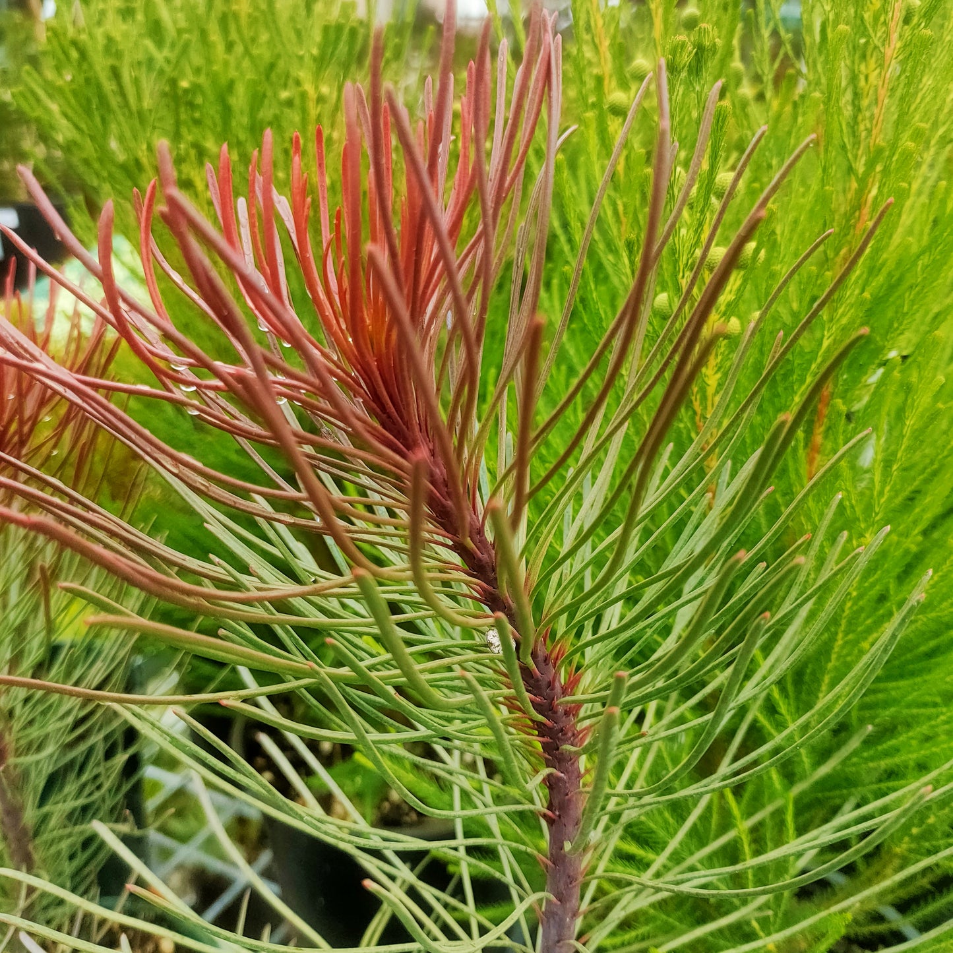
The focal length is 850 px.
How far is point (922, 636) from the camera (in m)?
0.359
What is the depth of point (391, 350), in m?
0.270
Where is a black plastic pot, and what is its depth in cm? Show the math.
Position in the image: (338, 882)
Edges: (272, 873), (444, 886)
Size in pixels = sqrt((444 - 272)^2 + (886 - 873)^2) = 172 px
Actual size ≈ 10.5 cm
Depth = focal length * actual size / size in pixels = 850 * 10.5 / 172 = 51.9 cm
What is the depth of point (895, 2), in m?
0.332
